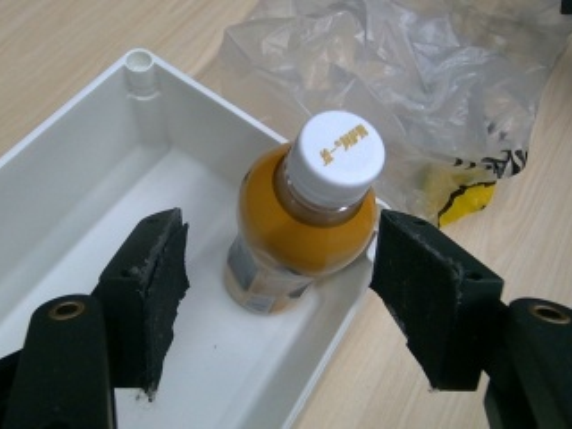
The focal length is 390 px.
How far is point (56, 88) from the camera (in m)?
0.324
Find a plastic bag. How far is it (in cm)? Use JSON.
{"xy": [435, 67], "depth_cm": 27.3}
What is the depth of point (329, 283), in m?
0.265
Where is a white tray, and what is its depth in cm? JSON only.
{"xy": [147, 147], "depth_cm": 30.2}
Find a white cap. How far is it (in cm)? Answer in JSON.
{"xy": [335, 161], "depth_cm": 12.3}
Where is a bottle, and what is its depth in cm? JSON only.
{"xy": [306, 213], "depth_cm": 14.1}
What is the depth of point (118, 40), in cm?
35.1
